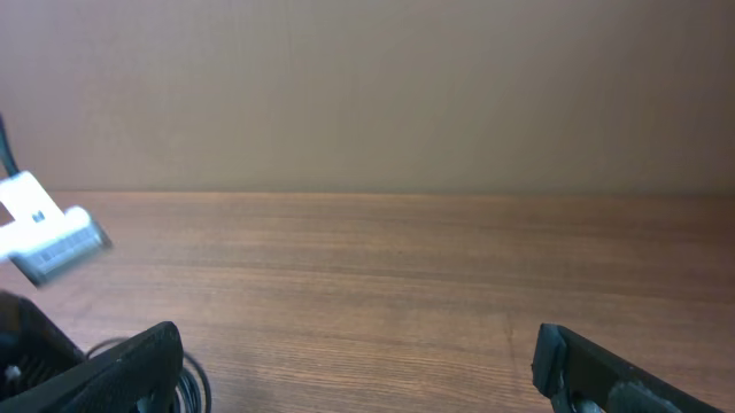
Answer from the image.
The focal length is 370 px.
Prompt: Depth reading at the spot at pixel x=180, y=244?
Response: 519 millimeters from the camera.

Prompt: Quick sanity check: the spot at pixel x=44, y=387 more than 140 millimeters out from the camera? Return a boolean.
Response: false

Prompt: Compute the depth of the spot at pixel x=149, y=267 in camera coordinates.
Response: It's roughly 469 millimeters from the lens.

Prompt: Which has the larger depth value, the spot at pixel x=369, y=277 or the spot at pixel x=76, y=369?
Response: My answer is the spot at pixel x=369, y=277.

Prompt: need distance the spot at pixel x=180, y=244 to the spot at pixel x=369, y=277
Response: It comes to 279 millimeters.

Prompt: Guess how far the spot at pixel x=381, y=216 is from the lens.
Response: Looks like 567 millimeters.

